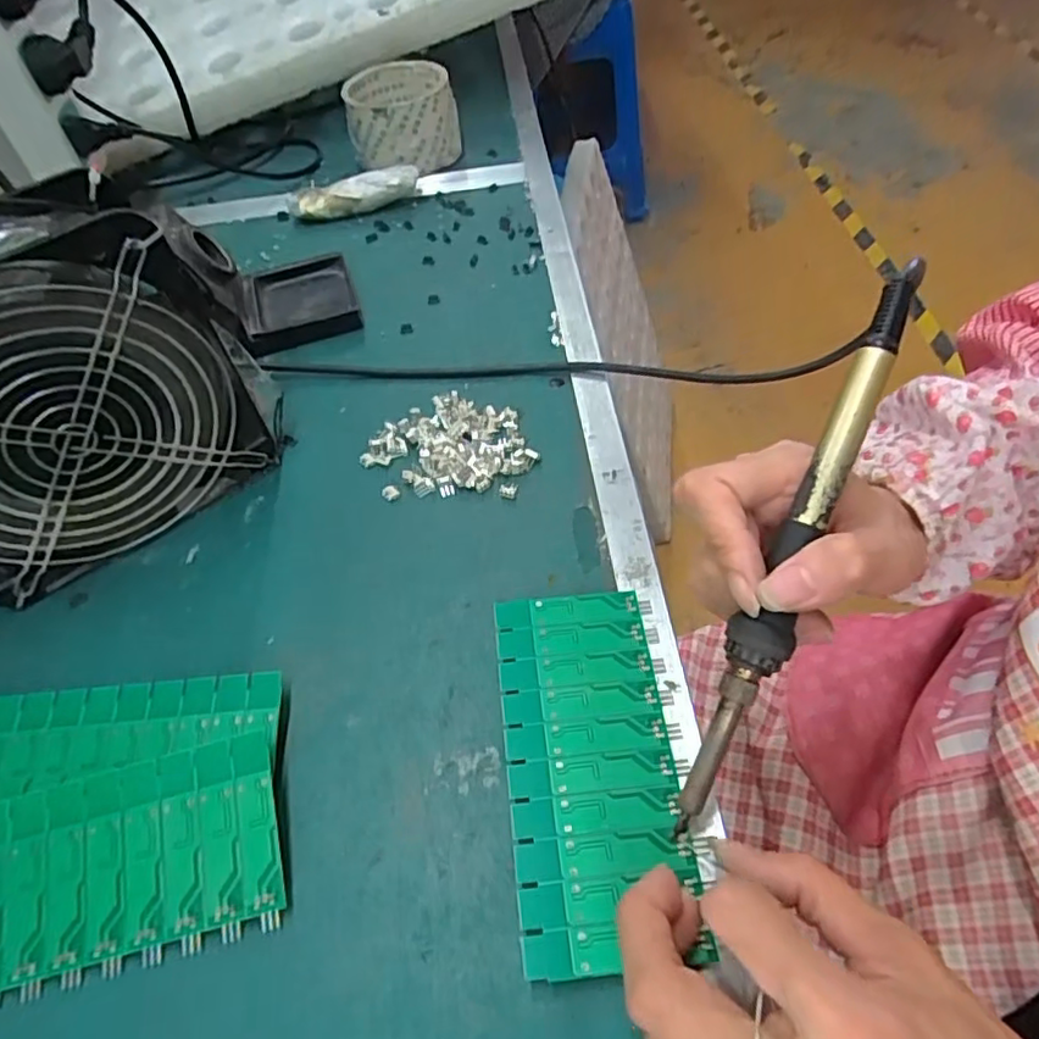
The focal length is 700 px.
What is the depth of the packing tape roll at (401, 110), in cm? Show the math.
Opposite edges: (345, 119), (459, 119)
Real span ≈ 9.1 cm
Apparent span = 459 − 345 = 114 px
Distance = focal length × real span / apparent span = 700 × 9.1 / 114 = 55.9 cm
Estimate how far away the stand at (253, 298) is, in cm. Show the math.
Opposite edges: (169, 245), (357, 297)
Real span ≈ 12.2 cm
Apparent span = √((357 − 169)² + (297 − 245)²) = 195 px
Distance = focal length × real span / apparent span = 700 × 12.2 / 195 = 43.8 cm
